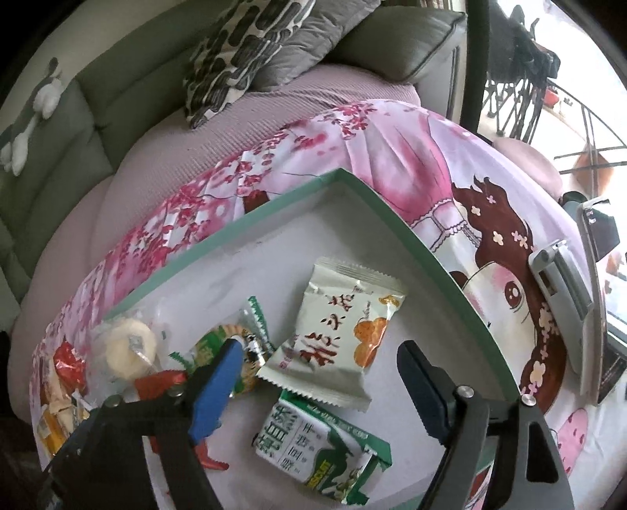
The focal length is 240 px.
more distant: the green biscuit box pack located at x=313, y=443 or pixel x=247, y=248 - Pixel x=247, y=248
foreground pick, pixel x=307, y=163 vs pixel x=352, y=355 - Pixel x=352, y=355
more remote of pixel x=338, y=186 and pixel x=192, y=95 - Pixel x=192, y=95
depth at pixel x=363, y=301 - 0.14m
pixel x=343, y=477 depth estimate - 0.09m
